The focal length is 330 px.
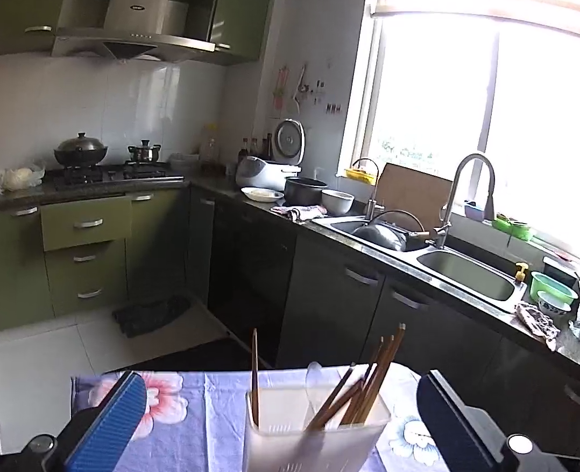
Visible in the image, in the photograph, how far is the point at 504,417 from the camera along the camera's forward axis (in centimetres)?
69.6

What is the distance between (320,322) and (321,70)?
4.781 feet

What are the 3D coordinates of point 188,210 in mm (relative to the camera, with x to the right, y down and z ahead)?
(-598, -161, 1893)

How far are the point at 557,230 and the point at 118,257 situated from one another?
7.239 ft

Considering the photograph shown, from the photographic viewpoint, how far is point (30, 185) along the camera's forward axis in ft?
4.563

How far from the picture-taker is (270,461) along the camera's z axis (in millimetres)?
270

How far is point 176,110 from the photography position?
2200 millimetres

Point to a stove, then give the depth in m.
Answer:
(112, 172), 1.786 m

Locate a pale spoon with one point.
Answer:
(316, 368)

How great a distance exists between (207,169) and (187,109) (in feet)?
1.609

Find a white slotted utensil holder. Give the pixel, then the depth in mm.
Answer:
(316, 448), 272 mm

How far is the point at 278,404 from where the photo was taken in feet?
1.033

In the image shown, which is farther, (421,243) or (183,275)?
(183,275)

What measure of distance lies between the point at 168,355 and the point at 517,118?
6.811ft

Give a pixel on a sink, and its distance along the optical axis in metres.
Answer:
[461, 270], 1.198 metres

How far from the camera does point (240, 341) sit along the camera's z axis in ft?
5.579

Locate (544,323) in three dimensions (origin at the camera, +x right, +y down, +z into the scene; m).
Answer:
(0.708, 0.208, 0.692)

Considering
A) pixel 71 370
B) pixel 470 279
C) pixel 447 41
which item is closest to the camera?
pixel 470 279

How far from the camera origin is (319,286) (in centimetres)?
121.5

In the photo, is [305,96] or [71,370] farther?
[305,96]

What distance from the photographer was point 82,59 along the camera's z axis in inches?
62.57
